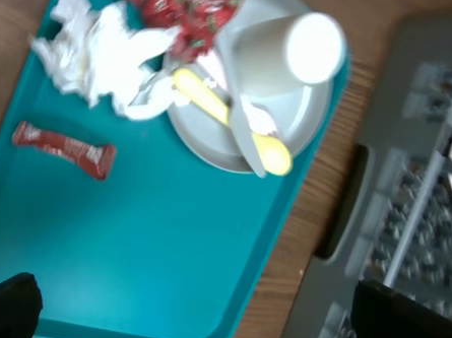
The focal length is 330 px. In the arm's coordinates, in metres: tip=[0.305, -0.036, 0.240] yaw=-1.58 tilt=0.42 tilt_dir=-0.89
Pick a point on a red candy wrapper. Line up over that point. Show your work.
Red candy wrapper: pixel (92, 158)
Going straight down, the gripper lands at: (113, 161)
Offset right in the image ≈ -0.020 m
Offset up in the image ≈ 0.007 m
Image right, in the arm's axes = (cos(yaw), sin(yaw)) = (cos(-1.58), sin(-1.58)) = (-0.009, -1.000)
Image up, in the arm's axes = (-sin(yaw), cos(yaw)) = (1.000, -0.009)
Move = offset right × image right + offset up × image up = -0.020 × (-0.009, -1.000) + 0.007 × (1.000, -0.009) = (0.007, 0.020) m
Target = tip + move = (0.305, -0.036) + (0.007, 0.020) = (0.312, -0.016) m
Length of the move = √(0.007² + 0.020²) = 0.021 m
Lined up already (within 0.02 m)? 0.021 ≥ 0.02, so no
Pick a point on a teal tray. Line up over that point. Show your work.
Teal tray: pixel (142, 245)
Going straight down, the gripper lands at: (113, 161)
Offset right in the image ≈ 0.026 m
Offset up in the image ≈ -0.090 m
Image right, in the arm's axes = (cos(yaw), sin(yaw)) = (cos(-1.58), sin(-1.58)) = (-0.009, -1.000)
Image up, in the arm's axes = (-sin(yaw), cos(yaw)) = (1.000, -0.009)
Move = offset right × image right + offset up × image up = 0.026 × (-0.009, -1.000) + (-0.090) × (1.000, -0.009) = (-0.090, -0.025) m
Target = tip + move = (0.305, -0.036) + (-0.090, -0.025) = (0.215, -0.061) m
Length of the move = √((-0.090)² + (-0.025)²) = 0.093 m
Lined up already (within 0.02 m)? 0.093 ≥ 0.02, so no
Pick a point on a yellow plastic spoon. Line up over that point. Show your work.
Yellow plastic spoon: pixel (188, 82)
Going straight down, the gripper lands at: (113, 161)
Offset right in the image ≈ 0.069 m
Offset up in the image ≈ 0.077 m
Image right, in the arm's axes = (cos(yaw), sin(yaw)) = (cos(-1.58), sin(-1.58)) = (-0.009, -1.000)
Image up, in the arm's axes = (-sin(yaw), cos(yaw)) = (1.000, -0.009)
Move = offset right × image right + offset up × image up = 0.069 × (-0.009, -1.000) + 0.077 × (1.000, -0.009) = (0.076, -0.070) m
Target = tip + move = (0.305, -0.036) + (0.076, -0.070) = (0.381, -0.106) m
Length of the move = √(0.076² + (-0.070)²) = 0.103 m
Lined up already (within 0.02 m)? 0.103 ≥ 0.02, so no
